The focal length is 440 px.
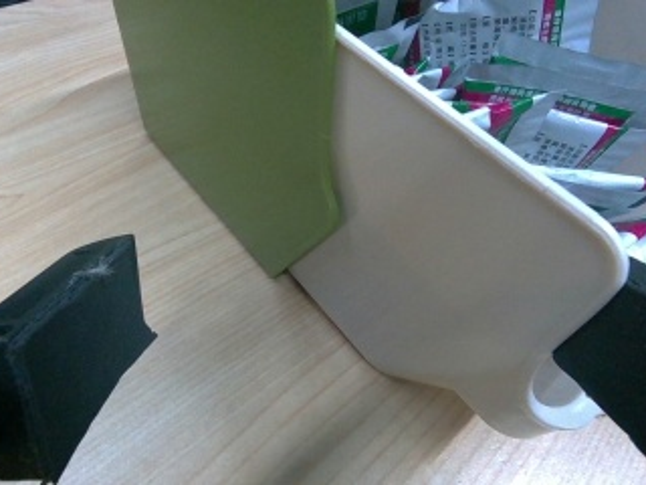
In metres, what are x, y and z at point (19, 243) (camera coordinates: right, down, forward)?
(-0.135, 0.000, 0.187)

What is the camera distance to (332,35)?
8.6 cm

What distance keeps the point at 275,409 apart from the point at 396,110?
116mm

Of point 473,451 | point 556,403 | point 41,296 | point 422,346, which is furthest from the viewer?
point 473,451

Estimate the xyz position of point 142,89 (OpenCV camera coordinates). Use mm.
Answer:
(-89, -75, 210)

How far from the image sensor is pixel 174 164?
0.224 m

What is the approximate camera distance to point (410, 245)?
103mm

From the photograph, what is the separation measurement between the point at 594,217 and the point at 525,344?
32mm

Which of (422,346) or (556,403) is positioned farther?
(422,346)

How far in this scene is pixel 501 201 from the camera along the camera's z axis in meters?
0.077

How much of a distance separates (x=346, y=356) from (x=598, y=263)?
0.116m

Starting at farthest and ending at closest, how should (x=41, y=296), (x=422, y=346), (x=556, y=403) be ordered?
1. (x=422, y=346)
2. (x=556, y=403)
3. (x=41, y=296)

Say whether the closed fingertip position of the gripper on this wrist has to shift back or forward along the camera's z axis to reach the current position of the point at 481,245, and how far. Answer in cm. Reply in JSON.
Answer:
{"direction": "back", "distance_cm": 2.8}

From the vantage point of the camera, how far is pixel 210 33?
13.3 centimetres

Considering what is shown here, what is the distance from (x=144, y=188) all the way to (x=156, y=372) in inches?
3.82

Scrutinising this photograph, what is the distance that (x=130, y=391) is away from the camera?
155 mm

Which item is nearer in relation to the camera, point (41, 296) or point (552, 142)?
point (41, 296)

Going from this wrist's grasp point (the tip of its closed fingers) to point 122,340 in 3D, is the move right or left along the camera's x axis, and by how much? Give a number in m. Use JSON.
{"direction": "left", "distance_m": 0.040}

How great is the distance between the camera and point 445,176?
84mm

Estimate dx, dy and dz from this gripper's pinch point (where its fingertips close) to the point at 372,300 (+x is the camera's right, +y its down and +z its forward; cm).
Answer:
(1.1, 1.0, 2.3)

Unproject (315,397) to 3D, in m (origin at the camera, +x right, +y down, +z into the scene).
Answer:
(-0.003, 0.057, 0.162)

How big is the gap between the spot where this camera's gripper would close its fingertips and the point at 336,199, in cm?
2.2

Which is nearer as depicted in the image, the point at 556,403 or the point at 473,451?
the point at 556,403

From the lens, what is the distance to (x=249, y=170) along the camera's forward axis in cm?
15.7

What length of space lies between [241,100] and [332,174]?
0.042 metres

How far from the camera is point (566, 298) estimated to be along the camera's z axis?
0.077 meters

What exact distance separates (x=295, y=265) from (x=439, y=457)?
0.283 feet
